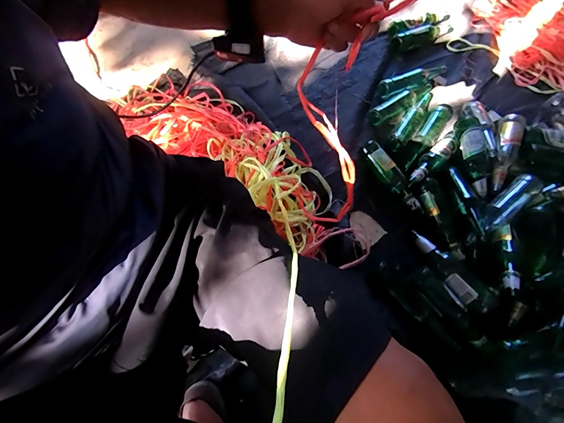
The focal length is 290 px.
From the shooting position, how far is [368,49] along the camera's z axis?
1.154m

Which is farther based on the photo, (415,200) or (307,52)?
(307,52)

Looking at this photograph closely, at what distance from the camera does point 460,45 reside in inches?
46.27

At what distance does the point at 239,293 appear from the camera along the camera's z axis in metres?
0.297

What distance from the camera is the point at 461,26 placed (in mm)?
1242

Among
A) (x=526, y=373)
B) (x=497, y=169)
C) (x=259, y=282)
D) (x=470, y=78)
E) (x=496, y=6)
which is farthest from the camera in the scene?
(x=496, y=6)

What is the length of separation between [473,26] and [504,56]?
19.8 centimetres

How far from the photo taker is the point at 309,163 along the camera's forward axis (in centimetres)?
88.9

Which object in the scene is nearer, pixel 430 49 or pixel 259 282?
pixel 259 282

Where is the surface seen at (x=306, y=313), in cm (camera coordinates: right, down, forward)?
(2.3, 9.6, 27.1)

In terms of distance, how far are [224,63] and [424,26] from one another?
2.624ft

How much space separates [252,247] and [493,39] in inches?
57.55

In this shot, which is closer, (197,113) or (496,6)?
(197,113)

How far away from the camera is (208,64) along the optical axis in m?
1.101

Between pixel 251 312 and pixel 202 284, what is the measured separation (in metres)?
0.070

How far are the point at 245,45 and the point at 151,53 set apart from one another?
938 millimetres

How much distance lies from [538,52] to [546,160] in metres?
0.586

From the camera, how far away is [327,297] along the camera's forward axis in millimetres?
284

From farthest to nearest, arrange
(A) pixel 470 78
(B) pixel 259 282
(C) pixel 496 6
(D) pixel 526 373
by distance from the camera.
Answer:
(C) pixel 496 6 → (A) pixel 470 78 → (D) pixel 526 373 → (B) pixel 259 282

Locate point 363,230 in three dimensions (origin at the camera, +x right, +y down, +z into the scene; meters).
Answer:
(0.241, 0.056, 0.859)

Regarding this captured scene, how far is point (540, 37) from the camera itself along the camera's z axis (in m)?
1.135

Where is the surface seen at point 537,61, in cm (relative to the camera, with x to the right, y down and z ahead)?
(99.3, -58.4, 112.2)

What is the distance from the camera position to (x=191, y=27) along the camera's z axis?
40.0cm
